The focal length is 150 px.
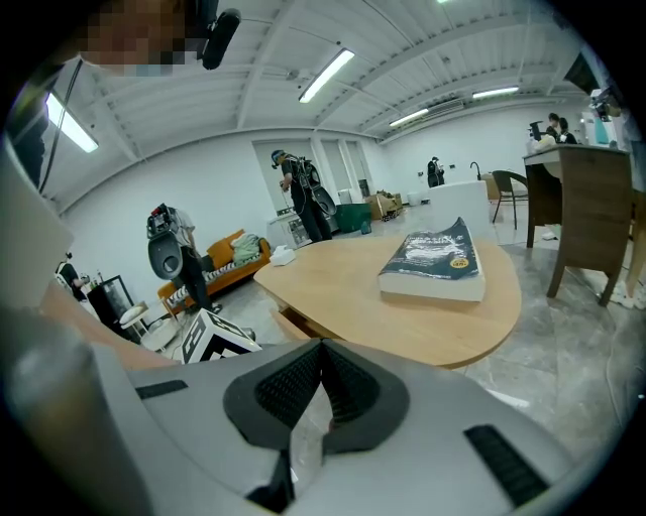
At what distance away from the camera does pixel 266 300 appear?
4.781 ft

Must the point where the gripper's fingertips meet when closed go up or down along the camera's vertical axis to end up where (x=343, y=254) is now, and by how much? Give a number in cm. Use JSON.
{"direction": "up", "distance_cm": 8.1}

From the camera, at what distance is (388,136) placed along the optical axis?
4.238 metres

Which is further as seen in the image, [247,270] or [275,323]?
[247,270]

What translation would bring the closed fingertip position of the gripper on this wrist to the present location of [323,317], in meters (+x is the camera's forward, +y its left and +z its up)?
(0.179, -0.007, -0.056)

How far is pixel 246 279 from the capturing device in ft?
7.810

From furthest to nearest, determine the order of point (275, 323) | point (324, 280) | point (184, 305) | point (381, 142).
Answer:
point (381, 142) → point (184, 305) → point (275, 323) → point (324, 280)

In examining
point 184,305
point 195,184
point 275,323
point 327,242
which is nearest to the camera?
point 327,242

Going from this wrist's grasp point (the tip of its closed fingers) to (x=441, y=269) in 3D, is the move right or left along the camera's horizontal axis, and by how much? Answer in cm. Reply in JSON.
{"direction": "right", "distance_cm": 20.4}

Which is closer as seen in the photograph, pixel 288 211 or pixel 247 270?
pixel 247 270

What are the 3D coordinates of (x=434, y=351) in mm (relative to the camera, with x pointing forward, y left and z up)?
(147, -136, -110)

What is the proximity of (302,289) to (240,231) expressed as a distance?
2.432 metres

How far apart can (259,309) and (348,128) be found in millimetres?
4856

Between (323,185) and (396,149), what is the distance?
128.25 inches

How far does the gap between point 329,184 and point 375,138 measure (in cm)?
305.2

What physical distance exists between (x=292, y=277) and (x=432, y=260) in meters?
0.433

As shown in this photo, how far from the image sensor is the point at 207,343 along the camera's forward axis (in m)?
0.122

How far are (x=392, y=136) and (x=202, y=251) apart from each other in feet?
19.948

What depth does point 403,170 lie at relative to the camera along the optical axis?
4.487 meters

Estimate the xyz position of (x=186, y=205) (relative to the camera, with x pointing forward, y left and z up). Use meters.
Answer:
(1.941, 2.268, 0.940)

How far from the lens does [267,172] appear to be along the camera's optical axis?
2738mm

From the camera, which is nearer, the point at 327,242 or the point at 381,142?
the point at 327,242

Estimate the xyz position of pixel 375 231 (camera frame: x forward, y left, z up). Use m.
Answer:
(2.716, -0.972, 0.564)

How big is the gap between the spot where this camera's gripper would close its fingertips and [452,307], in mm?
223

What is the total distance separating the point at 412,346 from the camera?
0.168m

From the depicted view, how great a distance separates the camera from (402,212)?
3883 millimetres

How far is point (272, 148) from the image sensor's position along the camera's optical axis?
2.703 metres
